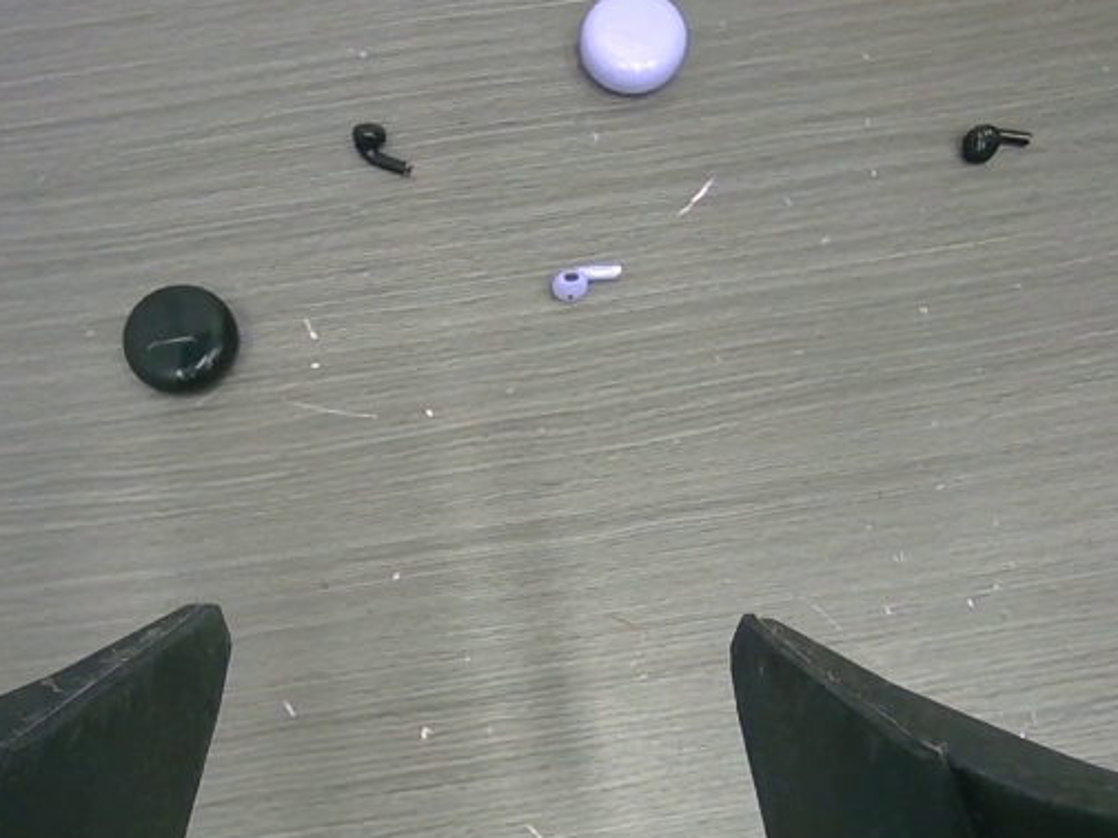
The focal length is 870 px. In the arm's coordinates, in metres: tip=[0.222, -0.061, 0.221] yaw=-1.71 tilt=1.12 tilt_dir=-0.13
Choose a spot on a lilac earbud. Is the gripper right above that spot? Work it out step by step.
Lilac earbud: at (568, 287)
Spot straight below the gripper: (493, 691)
Offset right in the picture ≈ 0.031 m
Offset up in the picture ≈ 0.172 m
Picture right, in the arm's axes = (cos(yaw), sin(yaw)) = (cos(-1.71), sin(-1.71)) = (-0.139, -0.990)
Picture up, in the arm's axes = (-sin(yaw), cos(yaw)) = (0.990, -0.139)
Move = offset right × picture right + offset up × picture up = 0.031 × (-0.139, -0.990) + 0.172 × (0.990, -0.139) = (0.166, -0.055) m
Goal = tip + move = (0.222, -0.061) + (0.166, -0.055) = (0.388, -0.116) m
Distance to move = √(0.166² + (-0.055)²) = 0.175 m
Lined up (within 0.02 m)? 0.175 ≥ 0.02, so no
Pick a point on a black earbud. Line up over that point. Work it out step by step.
Black earbud: at (371, 136)
Spot straight below the gripper: (493, 691)
Offset right in the picture ≈ -0.057 m
Offset up in the picture ≈ 0.248 m
Picture right, in the arm's axes = (cos(yaw), sin(yaw)) = (cos(-1.71), sin(-1.71)) = (-0.139, -0.990)
Picture up, in the arm's axes = (-sin(yaw), cos(yaw)) = (0.990, -0.139)
Move = offset right × picture right + offset up × picture up = -0.057 × (-0.139, -0.990) + 0.248 × (0.990, -0.139) = (0.253, 0.022) m
Goal = tip + move = (0.222, -0.061) + (0.253, 0.022) = (0.475, -0.039) m
Distance to move = √(0.253² + 0.022²) = 0.254 m
Lined up to begin with (within 0.02 m)? 0.254 ≥ 0.02, so no
